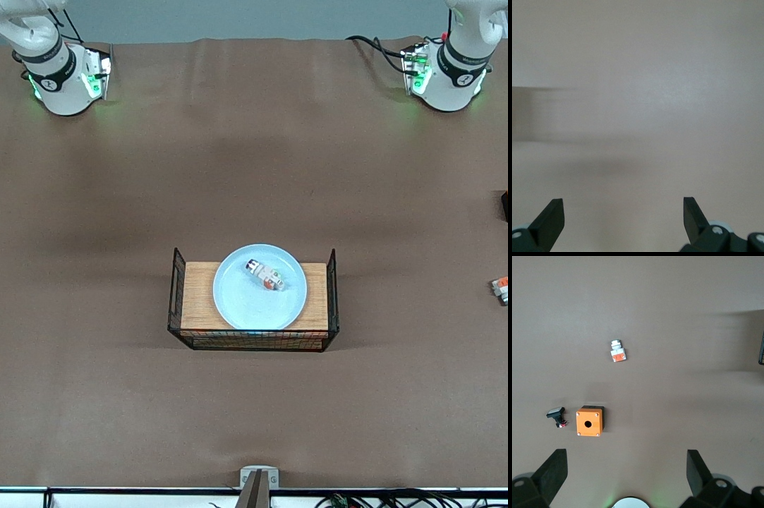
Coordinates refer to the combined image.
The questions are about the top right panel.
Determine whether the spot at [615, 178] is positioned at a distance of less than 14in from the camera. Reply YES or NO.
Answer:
NO
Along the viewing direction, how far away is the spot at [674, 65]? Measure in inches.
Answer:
Estimated at 24.2in.
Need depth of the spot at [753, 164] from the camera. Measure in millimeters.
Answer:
Roughly 633mm.
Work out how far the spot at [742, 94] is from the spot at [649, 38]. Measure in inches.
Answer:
Around 13.0in.
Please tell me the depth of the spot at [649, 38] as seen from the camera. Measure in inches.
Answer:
Close to 24.0in.
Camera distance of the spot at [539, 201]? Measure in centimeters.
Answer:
Depth: 66.5cm.
